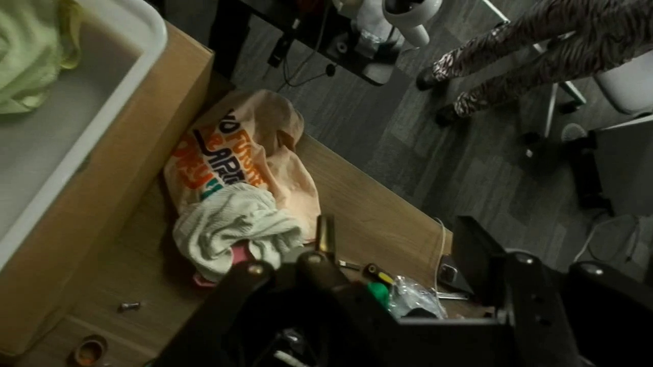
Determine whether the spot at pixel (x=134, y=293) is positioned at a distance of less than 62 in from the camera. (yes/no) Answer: yes
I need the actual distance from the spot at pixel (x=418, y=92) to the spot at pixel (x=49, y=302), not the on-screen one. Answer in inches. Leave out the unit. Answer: 69.5
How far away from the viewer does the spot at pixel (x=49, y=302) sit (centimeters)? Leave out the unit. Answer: 44.3
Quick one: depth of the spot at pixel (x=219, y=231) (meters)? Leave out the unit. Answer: 0.695
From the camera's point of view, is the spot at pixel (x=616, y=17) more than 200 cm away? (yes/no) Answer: no
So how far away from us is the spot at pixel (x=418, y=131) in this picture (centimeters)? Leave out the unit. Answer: 187.9
